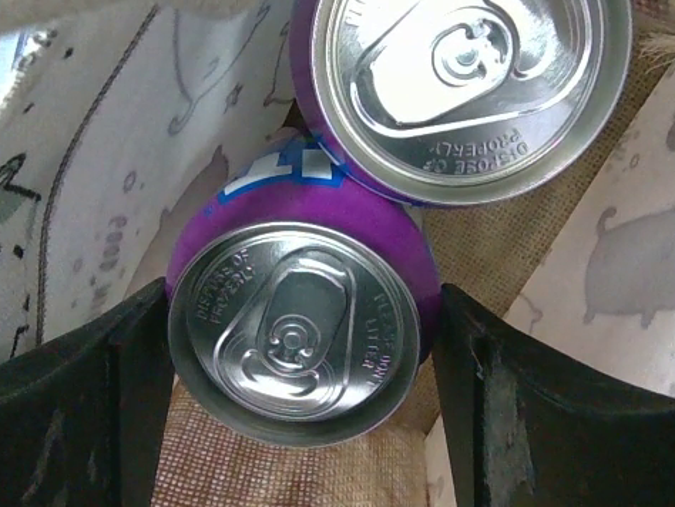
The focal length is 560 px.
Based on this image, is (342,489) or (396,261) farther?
(342,489)

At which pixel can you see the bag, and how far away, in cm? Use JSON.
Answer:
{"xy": [294, 500], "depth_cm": 18.4}

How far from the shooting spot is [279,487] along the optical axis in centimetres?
18.8

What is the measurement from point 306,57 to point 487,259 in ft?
0.500

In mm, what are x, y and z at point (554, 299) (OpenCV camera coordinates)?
(87, 18, 227)

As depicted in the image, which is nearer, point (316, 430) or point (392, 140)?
point (392, 140)

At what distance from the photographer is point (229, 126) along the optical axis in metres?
0.147

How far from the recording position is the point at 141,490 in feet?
0.347

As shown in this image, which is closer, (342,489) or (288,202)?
(288,202)

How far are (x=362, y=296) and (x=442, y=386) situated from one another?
36 mm

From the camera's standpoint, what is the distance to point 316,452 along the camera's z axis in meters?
0.205

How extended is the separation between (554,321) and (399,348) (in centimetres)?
12.9

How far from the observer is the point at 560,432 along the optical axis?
0.071 m

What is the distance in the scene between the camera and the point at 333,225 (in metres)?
0.111

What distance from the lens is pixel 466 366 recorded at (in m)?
0.113

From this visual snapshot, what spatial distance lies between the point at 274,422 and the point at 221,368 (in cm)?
1.8

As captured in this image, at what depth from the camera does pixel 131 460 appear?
0.323 ft

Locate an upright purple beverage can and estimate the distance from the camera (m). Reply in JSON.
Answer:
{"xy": [299, 332], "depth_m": 0.118}

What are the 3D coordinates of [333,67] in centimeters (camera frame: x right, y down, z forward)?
(-0.1, -3.3, 9.8)
